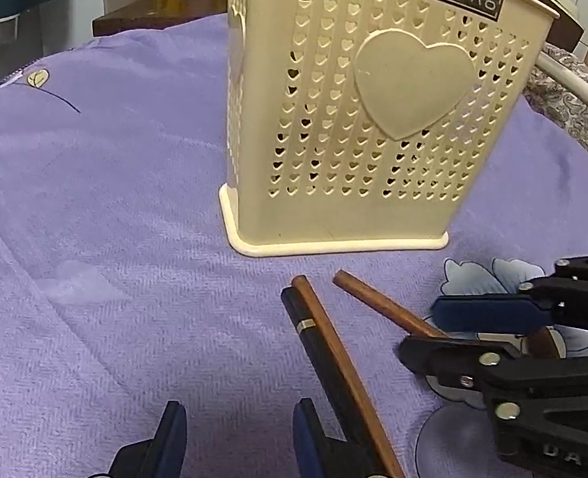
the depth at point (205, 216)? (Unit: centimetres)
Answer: From the lens, point (205, 216) is about 21.7 centimetres away.
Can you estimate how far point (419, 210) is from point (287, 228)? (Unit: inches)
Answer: The direct distance between point (287, 228) and point (419, 210) works out to 2.9 inches.
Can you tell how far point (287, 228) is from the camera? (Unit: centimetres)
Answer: The distance between the lens and point (287, 228) is 19.9 centimetres.
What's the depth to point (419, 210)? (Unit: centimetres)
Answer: The z-distance from the camera to point (419, 210) is 21.1 centimetres.
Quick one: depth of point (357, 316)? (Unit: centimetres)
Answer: In camera coordinates, point (357, 316) has a depth of 18.4 centimetres.
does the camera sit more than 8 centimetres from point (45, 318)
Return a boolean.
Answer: true
